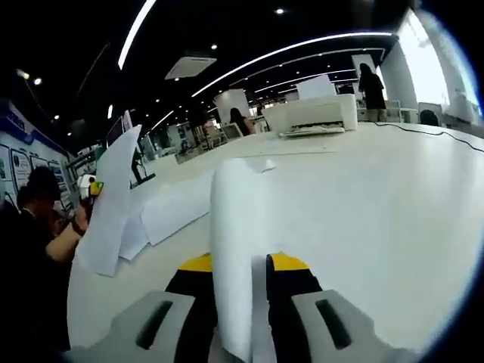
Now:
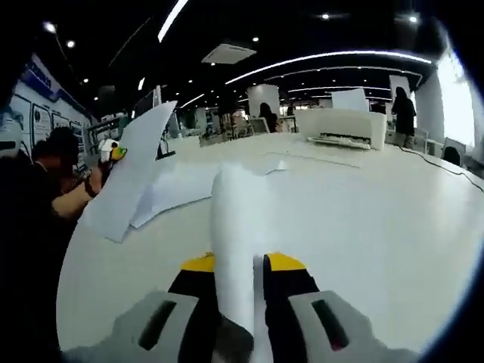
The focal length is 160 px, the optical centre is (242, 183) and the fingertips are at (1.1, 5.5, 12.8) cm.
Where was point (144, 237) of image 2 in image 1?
[137, 268]
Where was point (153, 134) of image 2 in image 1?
[124, 163]
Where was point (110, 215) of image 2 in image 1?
[100, 250]
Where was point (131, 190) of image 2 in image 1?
[116, 223]
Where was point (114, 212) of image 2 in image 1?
[103, 247]
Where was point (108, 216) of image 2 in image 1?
[98, 252]
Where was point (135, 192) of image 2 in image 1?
[119, 223]
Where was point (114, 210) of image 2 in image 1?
[102, 245]
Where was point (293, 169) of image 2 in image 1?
[274, 167]
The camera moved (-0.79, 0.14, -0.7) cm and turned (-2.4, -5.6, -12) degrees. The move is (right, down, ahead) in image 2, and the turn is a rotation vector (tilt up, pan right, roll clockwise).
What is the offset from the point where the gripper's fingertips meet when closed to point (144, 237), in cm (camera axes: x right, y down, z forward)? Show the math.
In image 1: (137, 268)
Lens distortion: too large to triangulate
Estimated depth ~ 15.9 cm
Right of the camera ~ -11.9 cm
Down from the camera ~ 6.6 cm
From the fingertips = (right, down, depth) - fingertips = (-11.9, 6.6, 15.9) - (1.1, 5.5, 12.8) = (-13.0, 1.1, 3.1) cm
Between the fingers? no
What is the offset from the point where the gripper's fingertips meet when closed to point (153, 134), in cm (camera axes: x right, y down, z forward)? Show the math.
In image 1: (124, 163)
Lens distortion: too large to triangulate
Estimated depth ~ 25.7 cm
Right of the camera ~ -16.9 cm
Down from the camera ~ -9.3 cm
From the fingertips = (right, down, depth) - fingertips = (-16.9, -9.3, 25.7) - (1.1, 5.5, 12.8) = (-18.0, -14.8, 12.9) cm
Between the fingers? no
